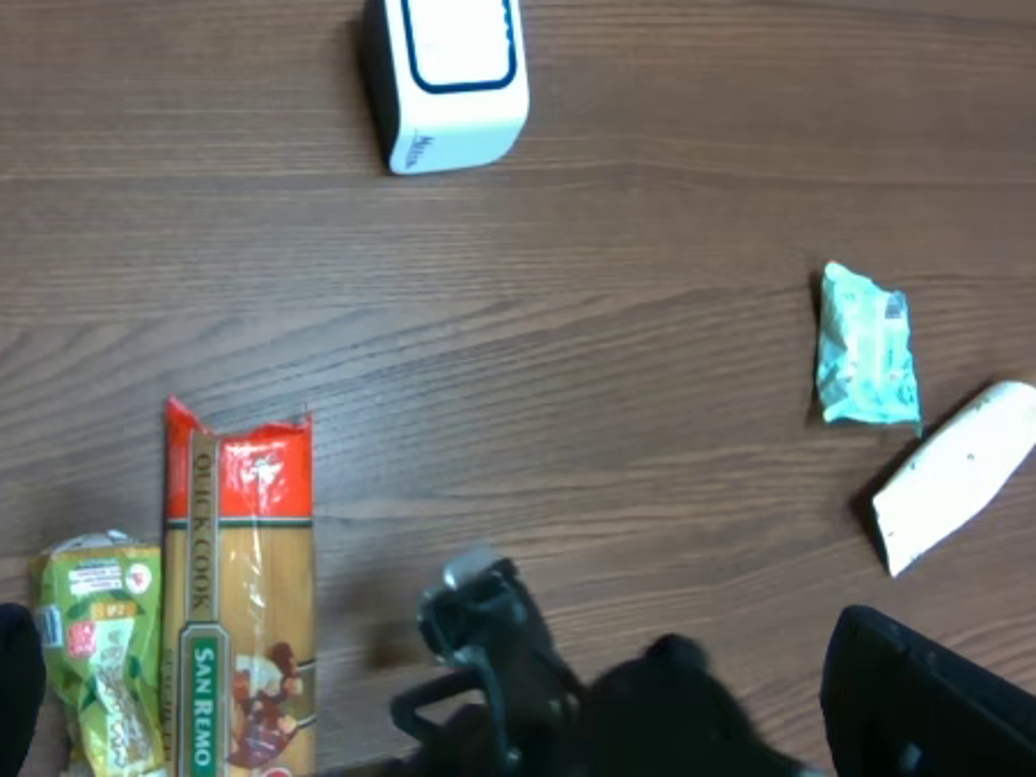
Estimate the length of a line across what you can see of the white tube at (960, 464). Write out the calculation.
Physical span ≈ 6.2 cm
Endpoints: (932, 436), (992, 496)
Apparent span = √((992 - 932)² + (496 - 436)²) = 85 px
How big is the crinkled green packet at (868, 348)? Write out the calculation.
Physical span ≈ 11.6 cm
Endpoints: (868, 278), (868, 422)
Apparent span = 422 - 278 = 144 px
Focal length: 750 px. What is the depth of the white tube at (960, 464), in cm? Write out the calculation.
Distance from the camera = focal length · physical span / apparent span = 750 · 6.2 / 85 = 54.7 cm
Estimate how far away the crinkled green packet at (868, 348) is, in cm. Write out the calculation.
Distance from the camera = focal length · physical span / apparent span = 750 · 11.6 / 144 = 60.4 cm
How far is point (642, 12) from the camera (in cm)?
59.8
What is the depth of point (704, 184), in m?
0.581
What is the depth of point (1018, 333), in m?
0.655
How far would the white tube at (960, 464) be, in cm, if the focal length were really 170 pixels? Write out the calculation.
Distance from the camera = focal length · physical span / apparent span = 170 · 6.2 / 85 = 12.4 cm
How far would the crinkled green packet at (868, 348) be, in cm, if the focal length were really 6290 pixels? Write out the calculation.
Distance from the camera = focal length · physical span / apparent span = 6290 · 11.6 / 144 = 506.7 cm
